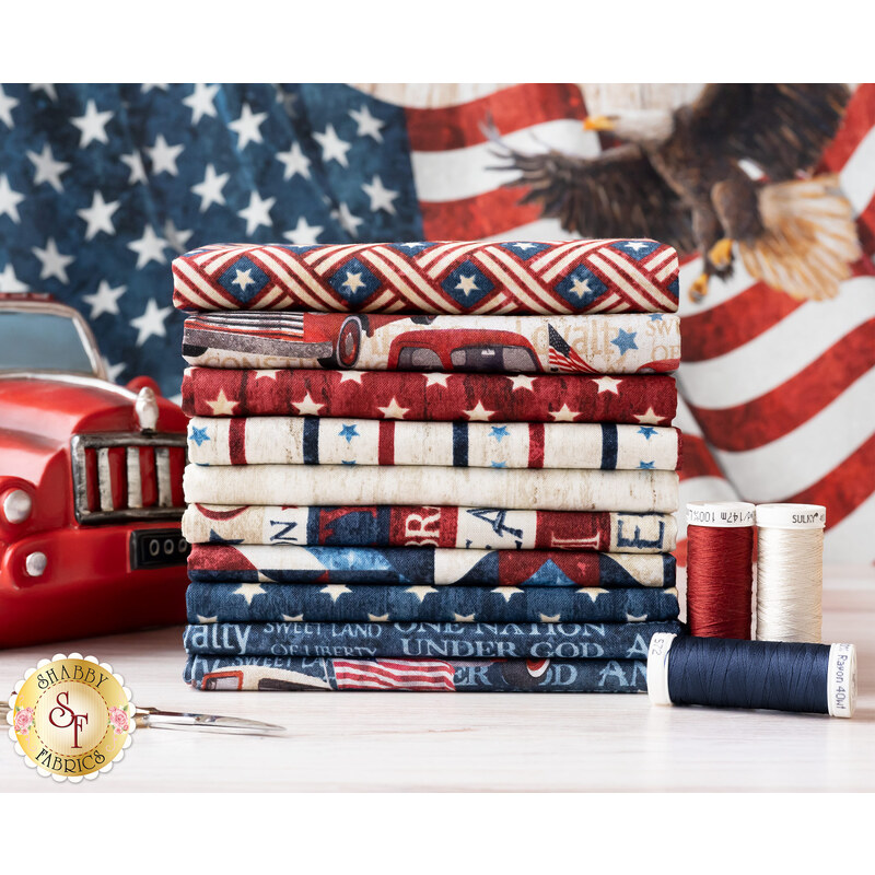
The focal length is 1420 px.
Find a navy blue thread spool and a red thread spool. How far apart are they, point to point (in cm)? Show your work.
Navy blue thread spool: at (753, 674), depth: about 41.2 cm
Red thread spool: at (720, 569), depth: about 44.5 cm
Gap in the image plane: about 2.7 cm
Depth gap = 44.5 - 41.2 = 3.3 cm
Straight-line distance = sqrt(gap in the image plane^2 + depth gap^2) = sqrt(2.7^2 + 3.3^2) = 4.3 cm
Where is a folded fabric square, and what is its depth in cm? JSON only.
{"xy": [431, 275], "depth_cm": 43.4}
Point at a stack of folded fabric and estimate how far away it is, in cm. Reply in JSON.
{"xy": [431, 464], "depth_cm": 43.7}
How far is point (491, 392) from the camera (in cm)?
43.4
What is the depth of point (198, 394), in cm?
43.6
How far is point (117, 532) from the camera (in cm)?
49.7
